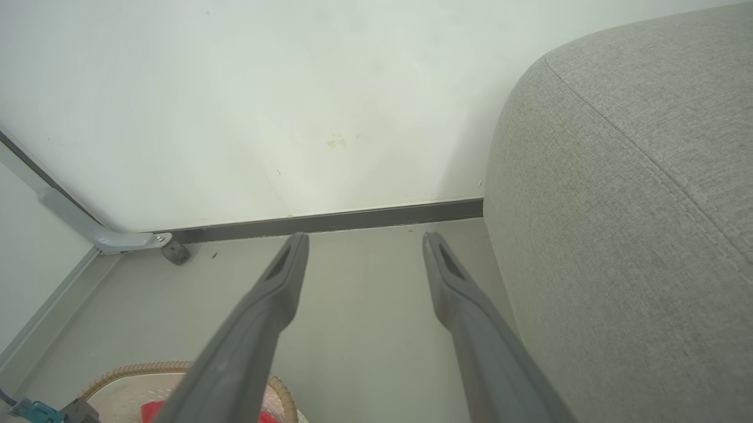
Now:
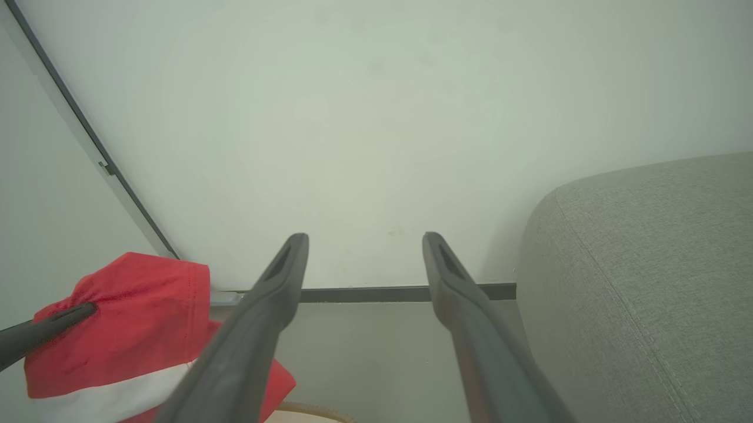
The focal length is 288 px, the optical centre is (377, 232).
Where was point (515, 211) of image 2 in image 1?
[485, 101]
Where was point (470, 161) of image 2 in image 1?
[427, 22]
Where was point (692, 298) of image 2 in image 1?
out of view
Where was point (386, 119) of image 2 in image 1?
out of view
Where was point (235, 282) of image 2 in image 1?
[149, 222]
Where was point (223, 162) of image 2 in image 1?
[80, 49]
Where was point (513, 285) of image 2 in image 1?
[479, 201]
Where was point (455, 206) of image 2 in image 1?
[408, 97]
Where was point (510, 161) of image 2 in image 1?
[482, 21]
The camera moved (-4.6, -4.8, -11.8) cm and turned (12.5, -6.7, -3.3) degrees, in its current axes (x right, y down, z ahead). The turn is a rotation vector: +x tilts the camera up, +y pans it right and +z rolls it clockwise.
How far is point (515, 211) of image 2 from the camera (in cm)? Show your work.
Match in image 1: (485, 101)
Lens distortion: small
Corrected for the turn = (485, 101) rotated by (-12.5, 6.7, 3.3) degrees = (522, 173)
Disparity in y = 173 - 211 = -38 px
Pixels from centre = 173 - 232 = -59 px
Depth = (focal length * move down - pixels from centre * move ahead) / disparity = (288 * (-4.8) - (-59) * (-11.8)) / (-38) = (-1382.4 - 696.2) / (-38) = -2078.6 / (-38) = 54.7 cm
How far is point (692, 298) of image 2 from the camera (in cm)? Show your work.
Match in image 1: out of view, so can't triangulate
Depth ≈ 20.5 cm
